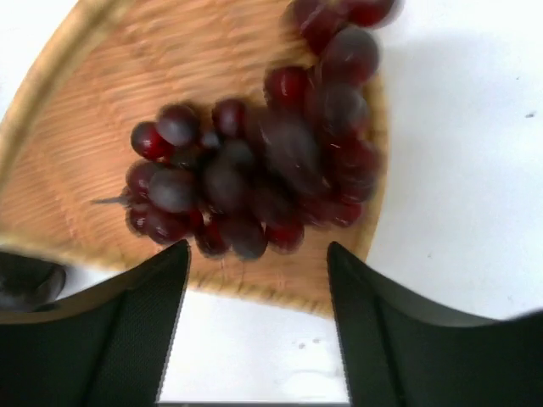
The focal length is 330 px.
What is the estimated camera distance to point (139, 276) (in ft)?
0.327

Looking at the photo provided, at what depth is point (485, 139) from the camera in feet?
0.626

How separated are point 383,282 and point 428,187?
0.450ft

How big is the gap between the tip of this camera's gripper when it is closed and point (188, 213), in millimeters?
35

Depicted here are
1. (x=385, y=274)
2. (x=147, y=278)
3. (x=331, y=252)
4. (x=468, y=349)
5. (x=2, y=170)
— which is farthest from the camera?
(x=385, y=274)

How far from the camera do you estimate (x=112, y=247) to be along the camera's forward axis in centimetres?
21.2

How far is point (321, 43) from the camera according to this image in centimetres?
13.6

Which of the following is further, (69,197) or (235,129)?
(69,197)

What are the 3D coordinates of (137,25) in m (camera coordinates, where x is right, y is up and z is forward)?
(-0.063, 0.086, 0.155)

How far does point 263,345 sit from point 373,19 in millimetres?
279

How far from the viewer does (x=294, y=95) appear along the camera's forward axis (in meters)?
0.143

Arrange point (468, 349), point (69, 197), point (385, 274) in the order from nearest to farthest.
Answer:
point (468, 349) → point (69, 197) → point (385, 274)

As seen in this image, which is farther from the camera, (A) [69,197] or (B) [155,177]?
(A) [69,197]

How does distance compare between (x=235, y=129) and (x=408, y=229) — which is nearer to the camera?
(x=235, y=129)

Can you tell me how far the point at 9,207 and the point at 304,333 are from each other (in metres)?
0.238

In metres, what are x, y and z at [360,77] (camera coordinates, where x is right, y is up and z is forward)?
(0.036, 0.053, 0.135)

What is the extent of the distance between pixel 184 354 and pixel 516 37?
0.355 metres

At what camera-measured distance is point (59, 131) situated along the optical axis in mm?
178

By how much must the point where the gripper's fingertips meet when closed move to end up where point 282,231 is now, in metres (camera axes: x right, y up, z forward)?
(0.011, 0.005, 0.013)

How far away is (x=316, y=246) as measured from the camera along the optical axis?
0.218 m

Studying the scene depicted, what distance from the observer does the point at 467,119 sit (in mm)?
186

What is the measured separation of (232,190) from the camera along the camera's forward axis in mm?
146

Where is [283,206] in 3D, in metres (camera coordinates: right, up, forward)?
(0.005, 0.001, 0.152)

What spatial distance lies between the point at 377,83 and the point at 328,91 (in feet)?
0.139

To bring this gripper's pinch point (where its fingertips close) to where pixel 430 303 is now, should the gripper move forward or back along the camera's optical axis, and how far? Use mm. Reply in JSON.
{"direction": "back", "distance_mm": 70}

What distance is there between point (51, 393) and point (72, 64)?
5.99 inches

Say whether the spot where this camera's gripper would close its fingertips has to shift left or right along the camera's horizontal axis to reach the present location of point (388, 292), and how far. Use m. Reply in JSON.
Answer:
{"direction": "right", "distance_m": 0.037}
